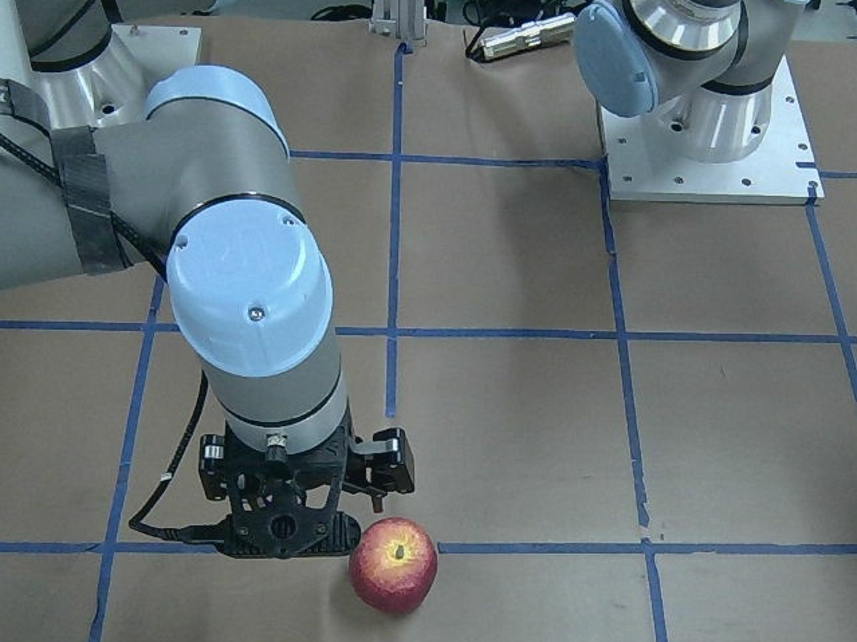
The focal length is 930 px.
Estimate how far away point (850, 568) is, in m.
0.86
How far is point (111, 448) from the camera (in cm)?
89.4
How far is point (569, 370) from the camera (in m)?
0.95
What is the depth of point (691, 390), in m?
0.95
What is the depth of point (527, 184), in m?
1.08
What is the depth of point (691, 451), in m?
0.92
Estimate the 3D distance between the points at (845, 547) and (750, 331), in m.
0.25
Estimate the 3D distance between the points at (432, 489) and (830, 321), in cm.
47.1
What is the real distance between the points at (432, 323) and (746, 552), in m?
0.39
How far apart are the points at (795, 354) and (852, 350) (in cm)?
6.1
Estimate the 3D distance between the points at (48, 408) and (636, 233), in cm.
64.3
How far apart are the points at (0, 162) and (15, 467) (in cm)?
46.5
